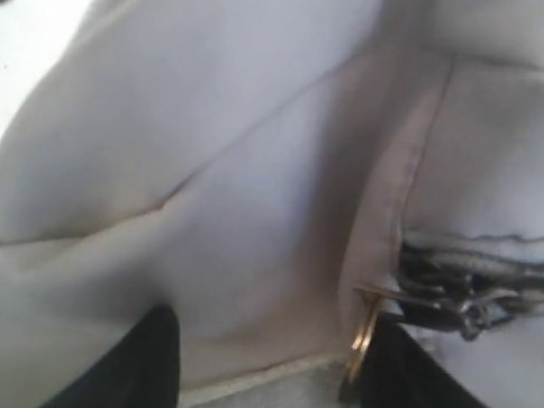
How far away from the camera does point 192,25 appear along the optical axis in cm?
9.6

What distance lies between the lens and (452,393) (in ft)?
0.284

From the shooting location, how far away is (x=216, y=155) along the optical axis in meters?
0.106

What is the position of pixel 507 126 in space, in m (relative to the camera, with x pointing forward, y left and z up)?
(0.097, -0.041, 0.014)

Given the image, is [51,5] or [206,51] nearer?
[206,51]

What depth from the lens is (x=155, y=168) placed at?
107mm

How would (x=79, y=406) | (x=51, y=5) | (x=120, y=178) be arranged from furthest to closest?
(x=51, y=5), (x=120, y=178), (x=79, y=406)

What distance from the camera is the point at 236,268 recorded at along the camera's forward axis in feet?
0.378

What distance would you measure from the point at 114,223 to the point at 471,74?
7.4 cm

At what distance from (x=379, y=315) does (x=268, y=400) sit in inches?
1.11

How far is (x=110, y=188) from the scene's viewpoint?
0.356ft

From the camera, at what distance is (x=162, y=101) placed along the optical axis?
101 mm

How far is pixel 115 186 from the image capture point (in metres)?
0.108

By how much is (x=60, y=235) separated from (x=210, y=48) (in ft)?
0.162

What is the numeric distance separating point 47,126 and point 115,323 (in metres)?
0.042

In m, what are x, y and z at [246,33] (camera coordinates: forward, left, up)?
(0.096, 0.004, 0.030)

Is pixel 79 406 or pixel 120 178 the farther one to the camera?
pixel 120 178
